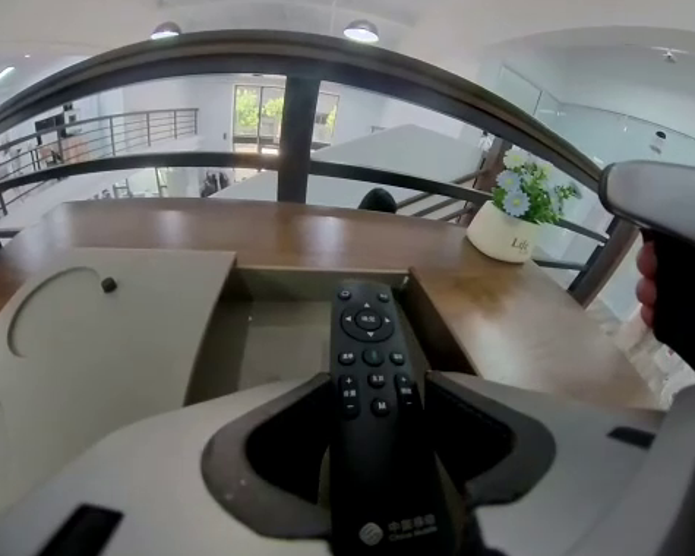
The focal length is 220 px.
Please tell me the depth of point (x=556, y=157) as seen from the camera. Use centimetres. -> Roughly 39.4 cm.
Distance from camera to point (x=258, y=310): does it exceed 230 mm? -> nope
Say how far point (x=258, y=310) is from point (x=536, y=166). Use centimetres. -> 37.2 cm
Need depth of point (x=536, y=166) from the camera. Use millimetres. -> About 215 mm.
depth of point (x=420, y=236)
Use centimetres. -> Close to 34.9 cm.
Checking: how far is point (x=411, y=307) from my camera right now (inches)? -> Somewhere near 7.5 in.
